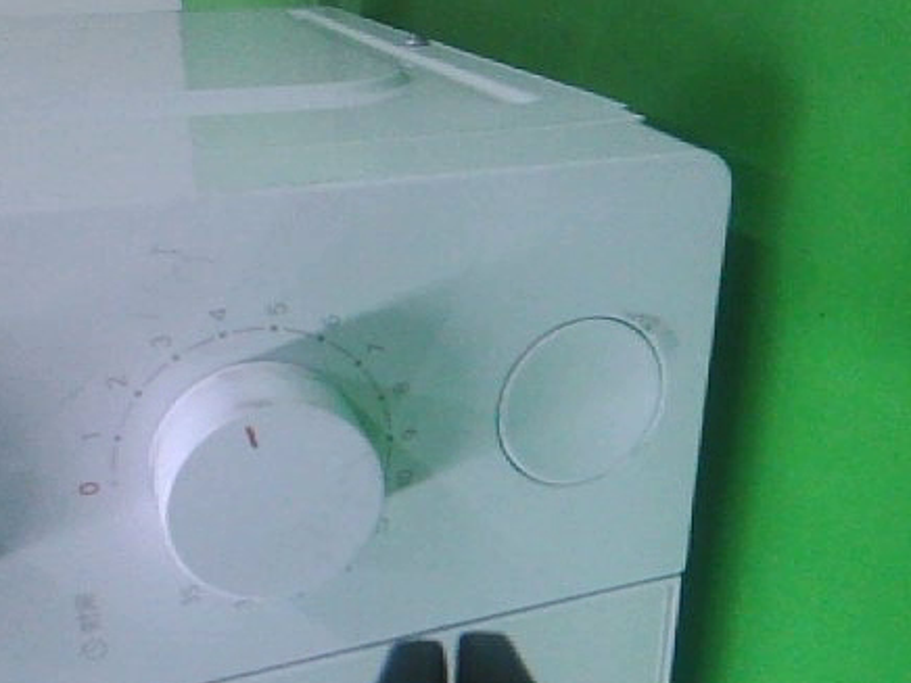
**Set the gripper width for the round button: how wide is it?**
That'd be about 0.034m.

